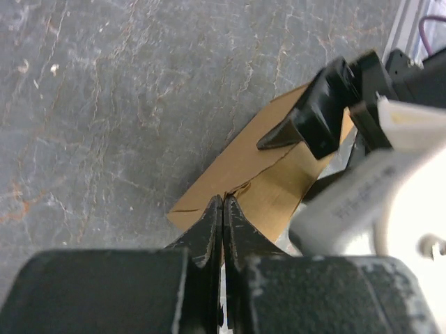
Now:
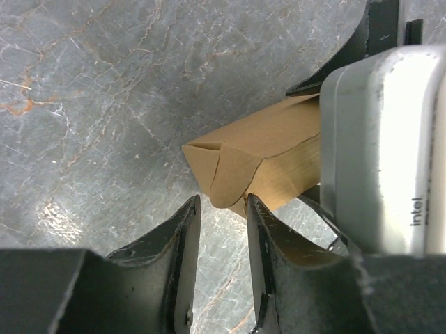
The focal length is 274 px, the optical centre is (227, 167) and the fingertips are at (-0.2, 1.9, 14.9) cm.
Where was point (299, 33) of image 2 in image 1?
[222, 48]
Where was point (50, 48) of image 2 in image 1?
[24, 153]
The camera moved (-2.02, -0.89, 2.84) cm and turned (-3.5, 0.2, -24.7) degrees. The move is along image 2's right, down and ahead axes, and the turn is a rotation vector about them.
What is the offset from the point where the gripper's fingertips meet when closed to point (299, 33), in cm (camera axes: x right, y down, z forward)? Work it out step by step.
Match in image 1: (222, 48)
Lens distortion: small
Corrected for the turn = (222, 48) rotated by (3.5, -0.2, 24.7) degrees = (276, 37)
Shift in x = 276 - 299 = -23 px
Pixels from centre = 276 - 227 = 49 px
Depth = (focal length * move right - pixels from centre * move ahead) / shift = (274 * (-2.02) - 49 * 2.84) / (-23) = (-553.48 - 139.16) / (-23) = -692.64 / (-23) = 30.1 cm
Right of the camera: about 8.0 cm
Down from the camera: about -14.9 cm
From the fingertips = (right, down, depth) - fingertips = (8.0, -14.9, 30.1) - (-0.2, 1.9, 14.9) = (8.2, -16.8, 15.2) cm
Between the fingers? no
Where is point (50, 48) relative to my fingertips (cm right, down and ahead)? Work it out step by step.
Match in image 1: (24, 153)
Lens distortion: small
Corrected for the turn = (24, 153) rotated by (3.5, -0.2, 24.7) degrees = (48, 51)
Shift in y = 51 - 48 = 3 px, too small to triangulate
Depth by eye: about 20.9 cm
Right of the camera: about -13.7 cm
Down from the camera: about -9.2 cm
From the fingertips = (right, down, depth) - fingertips = (-13.7, -9.2, 20.9) - (-0.2, 1.9, 14.9) = (-13.5, -11.1, 6.0) cm
Between the fingers? no
